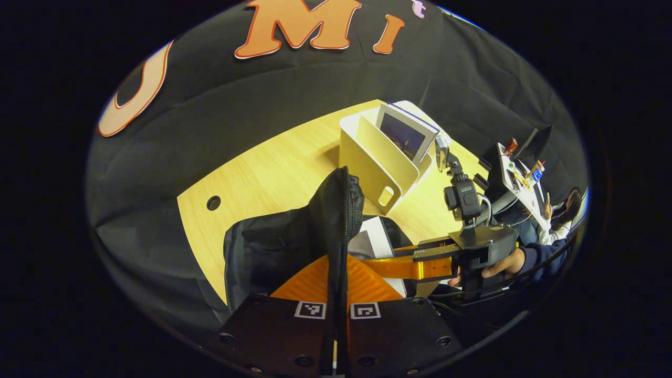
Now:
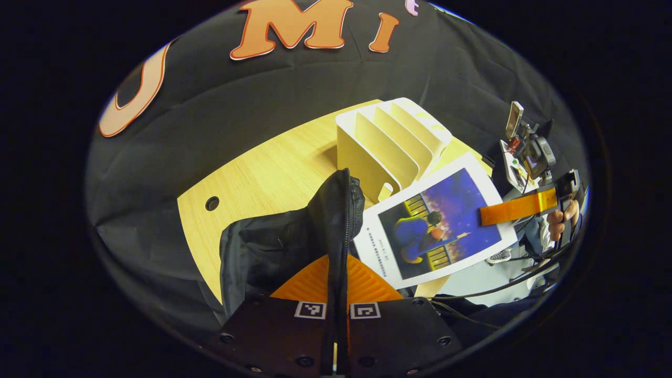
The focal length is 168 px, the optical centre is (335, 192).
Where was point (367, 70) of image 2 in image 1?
[369, 71]
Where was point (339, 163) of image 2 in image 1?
[341, 164]
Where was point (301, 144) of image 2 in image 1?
[302, 144]
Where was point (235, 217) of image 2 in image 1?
[238, 216]
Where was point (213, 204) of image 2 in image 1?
[214, 203]
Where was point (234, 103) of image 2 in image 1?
[237, 102]
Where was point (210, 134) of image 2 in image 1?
[212, 133]
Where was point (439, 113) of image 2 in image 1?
[438, 115]
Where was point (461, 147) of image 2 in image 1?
[459, 150]
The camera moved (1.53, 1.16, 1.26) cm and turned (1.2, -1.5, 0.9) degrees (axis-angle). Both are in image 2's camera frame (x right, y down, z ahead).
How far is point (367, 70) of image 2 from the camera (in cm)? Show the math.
Same point in image 1: (369, 71)
Lens distortion: too large to triangulate
Estimated depth: about 53.2 cm
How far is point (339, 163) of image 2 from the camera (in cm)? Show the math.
Same point in image 1: (341, 164)
Lens distortion: small
With the camera's turn undone = (341, 164) rotated by (-1.2, 1.5, -0.9) degrees = (345, 167)
Disparity in x = 345 - 339 = 6 px, too small to triangulate
Estimated depth: about 47.1 cm
